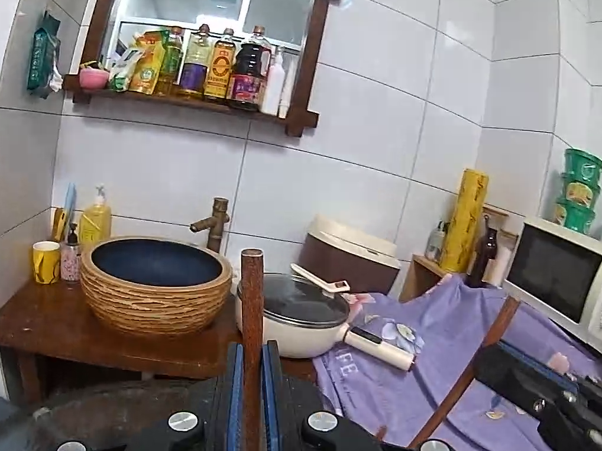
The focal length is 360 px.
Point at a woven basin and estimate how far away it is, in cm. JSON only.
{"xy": [161, 291], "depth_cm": 72.2}
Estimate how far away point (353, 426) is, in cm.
7.7
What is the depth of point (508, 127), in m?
1.01
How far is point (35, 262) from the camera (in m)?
0.90
